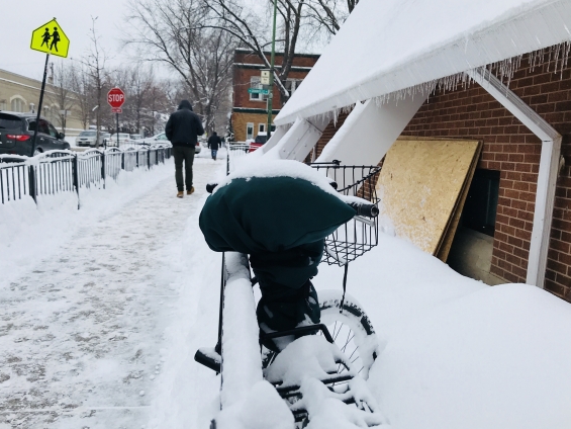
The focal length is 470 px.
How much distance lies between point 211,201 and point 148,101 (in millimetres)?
50801

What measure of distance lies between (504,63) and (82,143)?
133ft

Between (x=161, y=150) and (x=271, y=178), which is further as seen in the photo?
(x=161, y=150)

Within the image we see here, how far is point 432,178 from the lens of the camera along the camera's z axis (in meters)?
5.17

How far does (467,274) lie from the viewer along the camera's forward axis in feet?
16.0

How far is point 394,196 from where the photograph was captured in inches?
233

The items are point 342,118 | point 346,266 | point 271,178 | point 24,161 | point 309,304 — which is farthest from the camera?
point 342,118

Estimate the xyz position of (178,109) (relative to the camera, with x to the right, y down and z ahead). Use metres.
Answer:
(-2.52, -2.46, 11.09)

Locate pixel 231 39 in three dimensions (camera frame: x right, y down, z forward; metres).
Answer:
(-3.87, -12.58, 34.19)

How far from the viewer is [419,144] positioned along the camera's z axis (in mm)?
5774

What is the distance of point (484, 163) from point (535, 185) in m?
0.84

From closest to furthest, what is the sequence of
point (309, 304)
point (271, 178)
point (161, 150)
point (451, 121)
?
1. point (271, 178)
2. point (309, 304)
3. point (451, 121)
4. point (161, 150)

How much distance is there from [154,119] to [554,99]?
5624 centimetres

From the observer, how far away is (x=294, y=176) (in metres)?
1.72

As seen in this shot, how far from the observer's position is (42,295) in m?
4.54

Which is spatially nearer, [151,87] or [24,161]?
[24,161]

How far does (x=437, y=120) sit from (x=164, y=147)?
58.1ft

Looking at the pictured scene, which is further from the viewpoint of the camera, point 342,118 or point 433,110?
point 342,118

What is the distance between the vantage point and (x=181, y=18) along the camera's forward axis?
119 feet

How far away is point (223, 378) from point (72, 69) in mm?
63271

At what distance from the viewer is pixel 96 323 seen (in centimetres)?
402

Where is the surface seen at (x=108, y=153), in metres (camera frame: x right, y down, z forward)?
(-4.23, -1.46, 11.20)

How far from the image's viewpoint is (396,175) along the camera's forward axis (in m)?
5.98
